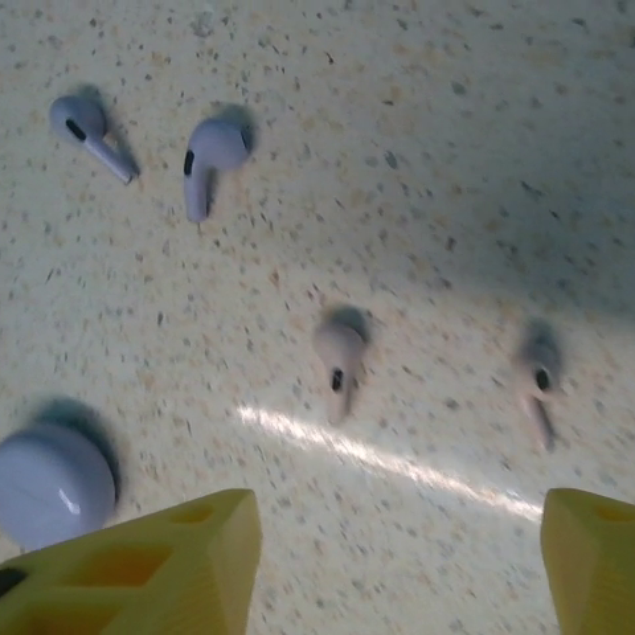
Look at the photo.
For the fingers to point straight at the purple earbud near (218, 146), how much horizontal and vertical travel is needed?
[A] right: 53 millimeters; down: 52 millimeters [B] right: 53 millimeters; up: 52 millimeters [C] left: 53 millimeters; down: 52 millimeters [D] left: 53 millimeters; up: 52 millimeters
D
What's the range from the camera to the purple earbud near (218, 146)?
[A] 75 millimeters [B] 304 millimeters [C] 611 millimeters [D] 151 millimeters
D
